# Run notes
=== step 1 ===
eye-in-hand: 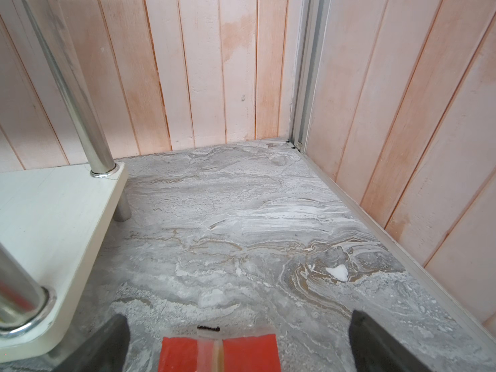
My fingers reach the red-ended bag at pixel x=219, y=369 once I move 1.4 cm to the left, 8.1 cm down and 2.7 cm forward.
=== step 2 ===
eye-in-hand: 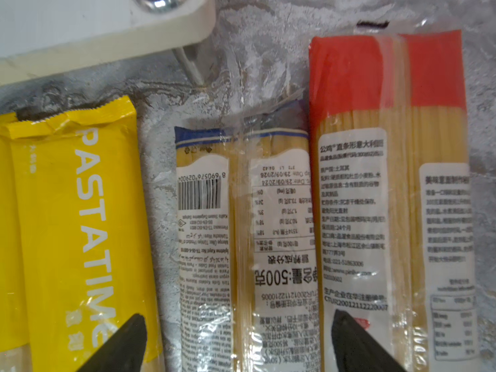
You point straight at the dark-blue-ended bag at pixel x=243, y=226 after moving 0.2 cm to the right and 1.5 cm up.
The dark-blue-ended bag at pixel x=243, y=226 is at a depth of 13.2 cm.
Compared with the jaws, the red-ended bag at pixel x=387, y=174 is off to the right.
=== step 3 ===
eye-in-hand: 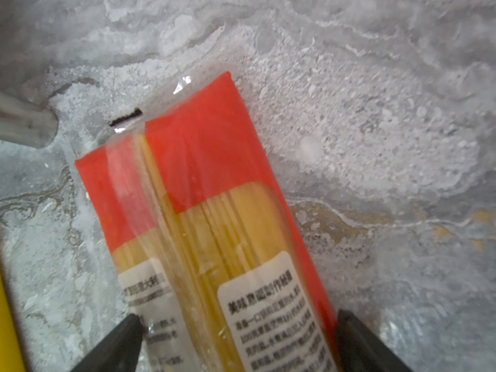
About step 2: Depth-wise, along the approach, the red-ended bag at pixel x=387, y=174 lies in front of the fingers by 5.4 cm.
